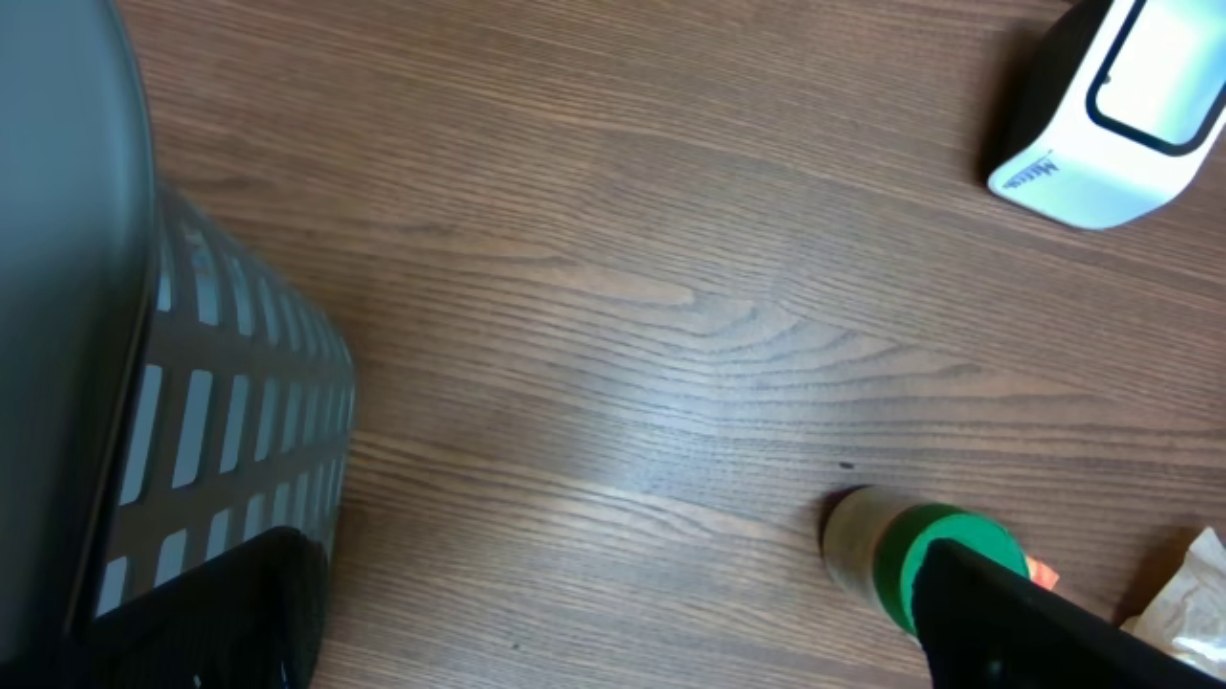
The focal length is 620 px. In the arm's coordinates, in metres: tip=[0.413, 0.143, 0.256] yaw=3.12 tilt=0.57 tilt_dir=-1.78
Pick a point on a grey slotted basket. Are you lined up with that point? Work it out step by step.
Grey slotted basket: at (232, 471)
Going straight down, the gripper lands at: (559, 450)
Offset right in the picture ~ -0.093 m
Offset up in the picture ~ 0.006 m, ignoring height (the point only appears below the landing spot because of the viewpoint)
Picture right, in the arm's axes = (cos(yaw), sin(yaw)) = (cos(3.12), sin(3.12)) = (-1.000, 0.022)
Picture up, in the arm's axes = (-sin(yaw), cos(yaw)) = (-0.022, -1.000)
Move = offset right * picture right + offset up * picture up = -0.093 * (-1.000, 0.022) + 0.006 * (-0.022, -1.000) = (0.093, -0.008) m
New position = tip + move = (0.413, 0.143) + (0.093, -0.008) = (0.506, 0.135) m
Length of the move = sqrt(0.093**2 + (-0.008)**2) = 0.093 m
Lined up (within 0.02 m)? 0.093 >= 0.02, so no
